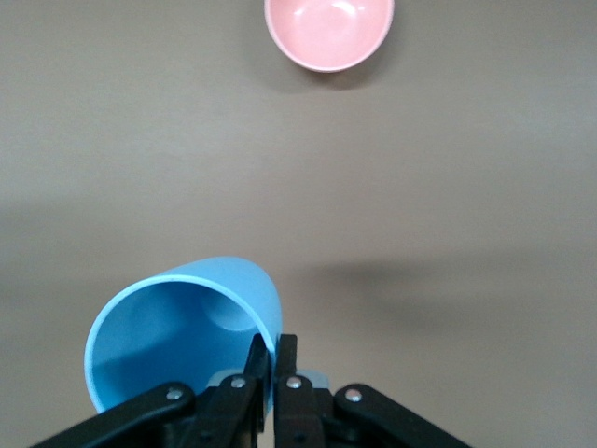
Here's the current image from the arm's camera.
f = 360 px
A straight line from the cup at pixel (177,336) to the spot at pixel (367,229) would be 12 inches long.
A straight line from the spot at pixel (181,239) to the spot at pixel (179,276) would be 14 inches long.
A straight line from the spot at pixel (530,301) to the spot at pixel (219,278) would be 18 inches long.
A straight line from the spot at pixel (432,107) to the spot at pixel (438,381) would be 14 inches long.
